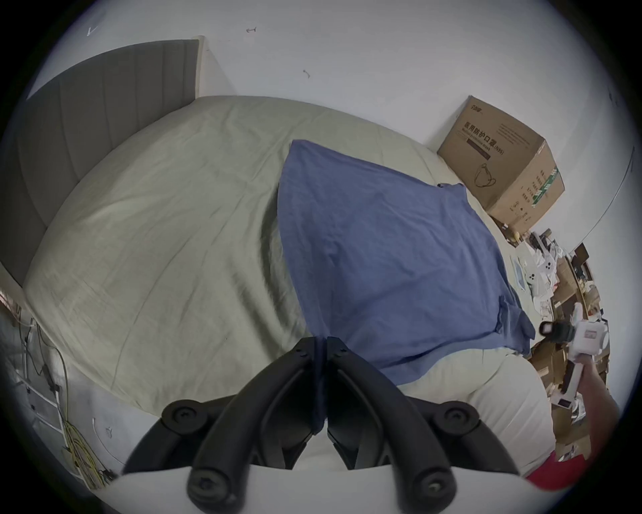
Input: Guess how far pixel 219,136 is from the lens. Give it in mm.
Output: about 368 millimetres
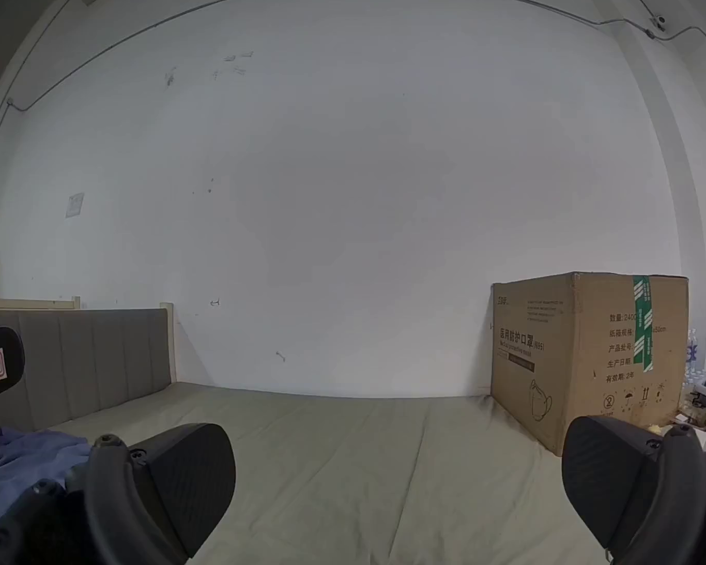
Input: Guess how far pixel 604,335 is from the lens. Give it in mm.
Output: about 553 millimetres
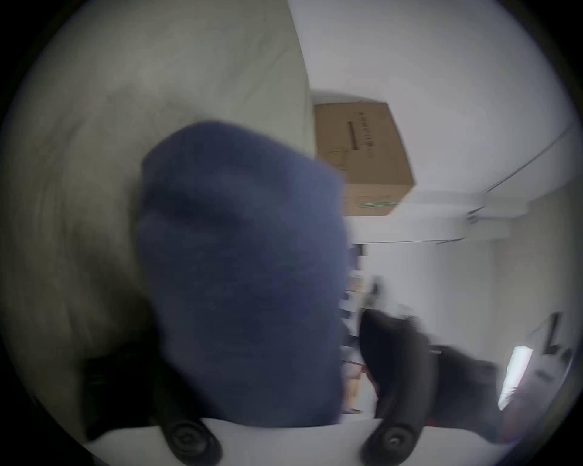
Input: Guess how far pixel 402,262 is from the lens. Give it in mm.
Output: about 2944 millimetres
